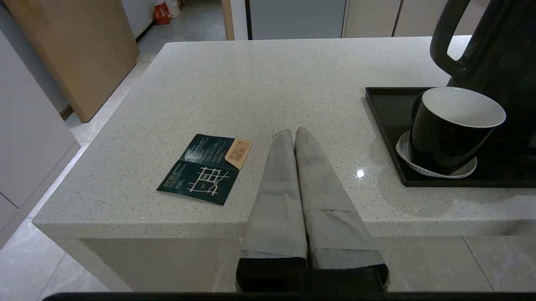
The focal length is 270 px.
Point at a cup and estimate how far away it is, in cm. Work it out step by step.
Location: (457, 115)
Edges: (442, 173), (466, 89)
Apparent size = √((466 - 442)² + (173 - 89)²) = 87 px
Physical size ≈ 11.5 cm
Depth = focal length × physical size / apparent size = 270 × 11.5 / 87 = 35.7 cm
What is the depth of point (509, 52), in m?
0.345
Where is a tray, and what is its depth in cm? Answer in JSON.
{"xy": [507, 167], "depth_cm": 37.3}
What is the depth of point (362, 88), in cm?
55.5
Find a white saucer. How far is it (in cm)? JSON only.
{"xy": [467, 168], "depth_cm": 36.1}
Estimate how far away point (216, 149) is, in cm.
42.1
